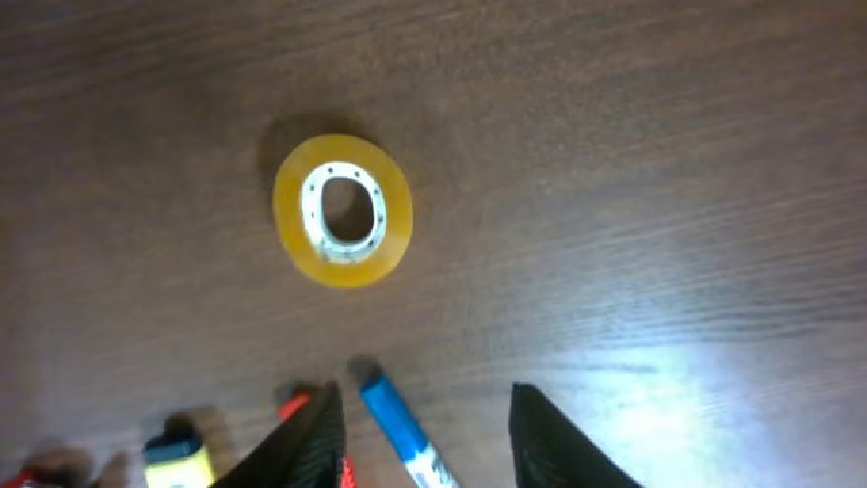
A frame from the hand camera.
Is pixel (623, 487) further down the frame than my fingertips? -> Yes.
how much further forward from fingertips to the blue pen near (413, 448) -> That'd be 6.5 cm.
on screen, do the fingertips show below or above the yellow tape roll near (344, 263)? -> In the image, the fingertips are below the yellow tape roll near (344, 263).
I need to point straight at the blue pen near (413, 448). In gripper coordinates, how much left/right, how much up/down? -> Move the gripper 0.7 cm left and 8.9 cm down.
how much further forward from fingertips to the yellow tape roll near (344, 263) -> That'd be 7.8 cm.
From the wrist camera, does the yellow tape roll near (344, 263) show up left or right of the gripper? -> It's left for the yellow tape roll near (344, 263).
